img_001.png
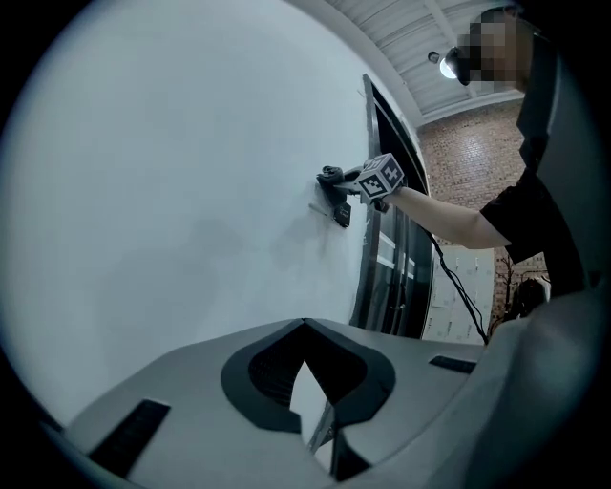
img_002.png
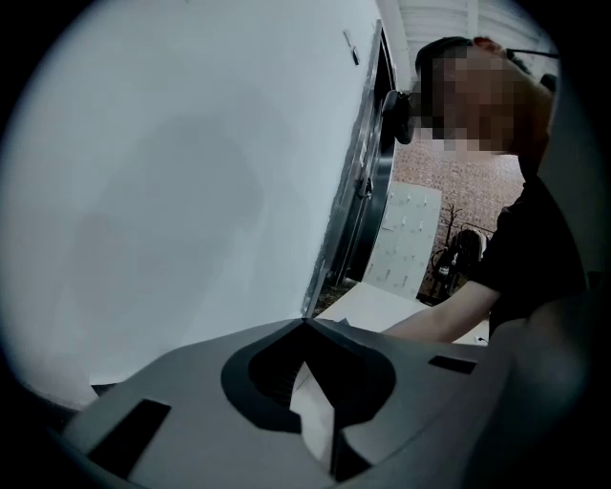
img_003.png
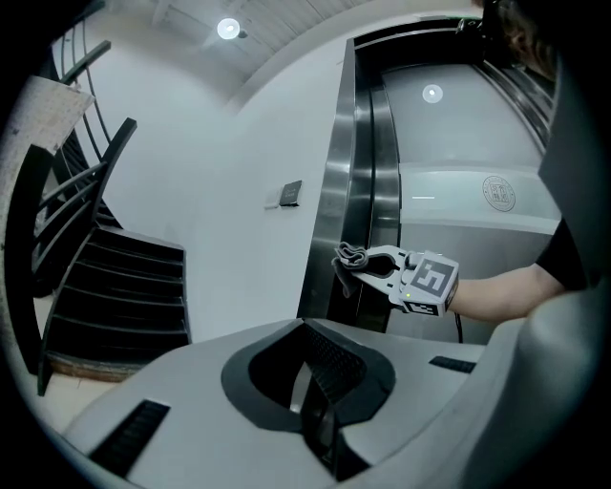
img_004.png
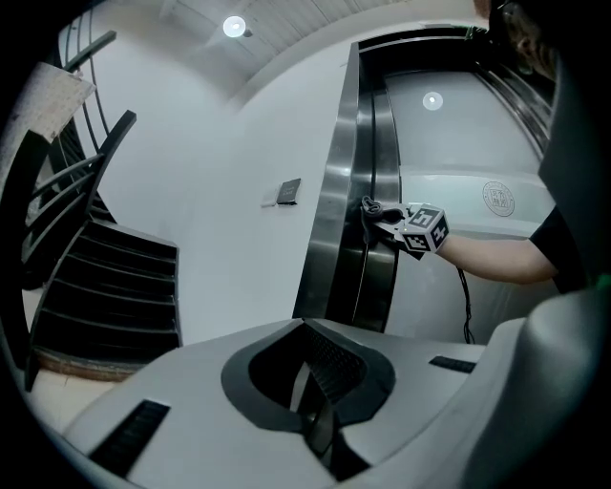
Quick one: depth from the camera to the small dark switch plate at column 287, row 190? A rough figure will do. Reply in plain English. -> The camera's distance to the small dark switch plate at column 287, row 190 comes out to 49 centimeters.
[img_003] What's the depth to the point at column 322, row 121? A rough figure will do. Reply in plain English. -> The camera's distance to the point at column 322, row 121 comes out to 50 centimeters.
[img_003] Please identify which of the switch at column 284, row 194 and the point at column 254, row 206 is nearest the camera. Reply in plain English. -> Weighing the switch at column 284, row 194 against the point at column 254, row 206 for camera distance, the nearer is the switch at column 284, row 194.
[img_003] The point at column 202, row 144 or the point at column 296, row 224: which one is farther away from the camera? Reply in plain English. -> As for the point at column 202, row 144 and the point at column 296, row 224, the farther away is the point at column 202, row 144.
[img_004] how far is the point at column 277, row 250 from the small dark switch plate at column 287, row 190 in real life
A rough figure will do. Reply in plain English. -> In the real scene, the small dark switch plate at column 287, row 190 and the point at column 277, row 250 are separated by 21 centimeters, point to point.
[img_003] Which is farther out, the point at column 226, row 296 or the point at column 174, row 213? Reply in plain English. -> Between the point at column 226, row 296 and the point at column 174, row 213, the one lying at greater depth is the point at column 174, row 213.
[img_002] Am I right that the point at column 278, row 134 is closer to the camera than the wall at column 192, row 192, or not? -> Nope.
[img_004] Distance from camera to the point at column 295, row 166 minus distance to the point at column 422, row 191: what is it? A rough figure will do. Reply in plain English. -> Relative to the point at column 422, row 191, the point at column 295, row 166 is further back by 12 centimeters.
